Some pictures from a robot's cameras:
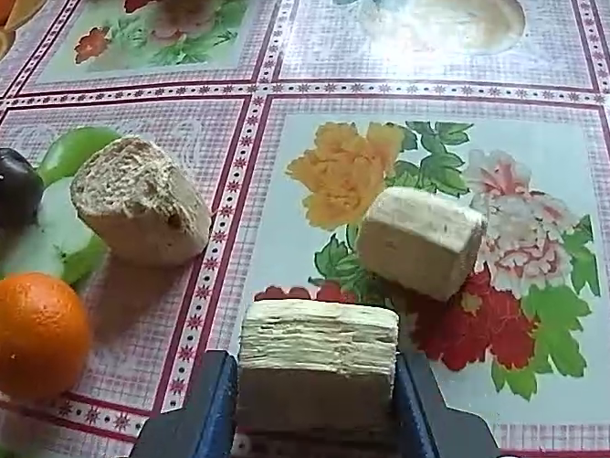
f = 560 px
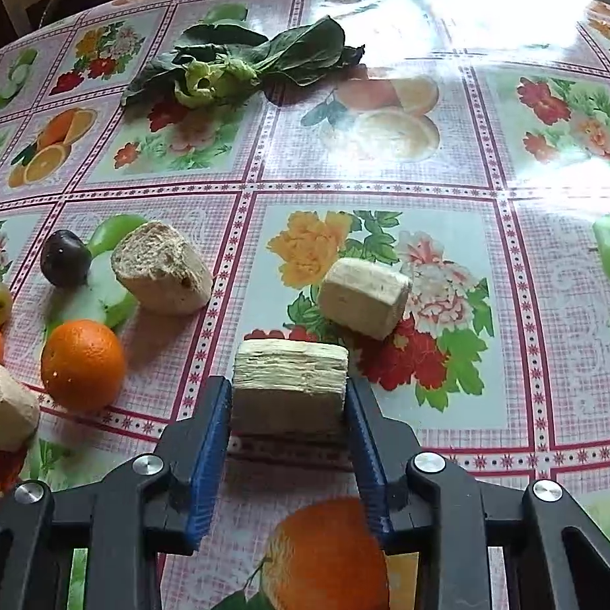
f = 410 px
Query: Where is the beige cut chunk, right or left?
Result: left
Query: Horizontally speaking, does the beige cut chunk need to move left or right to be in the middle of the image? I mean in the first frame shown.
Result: right
